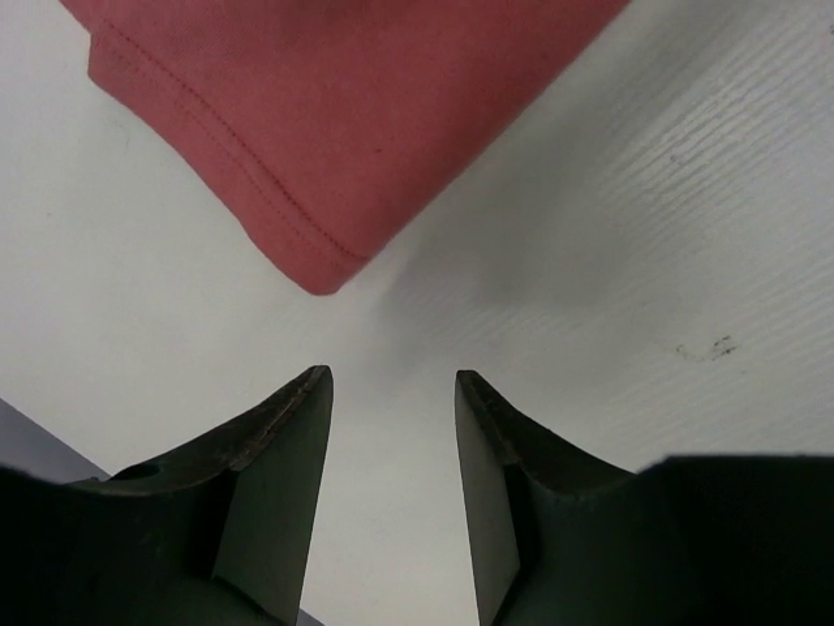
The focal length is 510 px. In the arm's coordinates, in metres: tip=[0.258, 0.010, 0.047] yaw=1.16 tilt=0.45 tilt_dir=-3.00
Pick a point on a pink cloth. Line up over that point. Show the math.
Pink cloth: at (326, 116)
Spot straight below the gripper: (421, 324)
Offset right in the image ≈ -0.025 m
Offset up in the image ≈ 0.069 m
Image right, in the arm's axes = (cos(yaw), sin(yaw)) = (cos(1.16), sin(1.16)) = (0.399, 0.917)
Image up, in the arm's axes = (-sin(yaw), cos(yaw)) = (-0.917, 0.399)
Move = offset right · image right + offset up · image up = -0.025 · (0.399, 0.917) + 0.069 · (-0.917, 0.399) = (-0.073, 0.005) m
Goal = tip + move = (0.258, 0.010) + (-0.073, 0.005) = (0.185, 0.015) m
Distance to move = √((-0.073)² + 0.005²) = 0.073 m
Already lined up (within 0.02 m)? 0.073 ≥ 0.02, so no
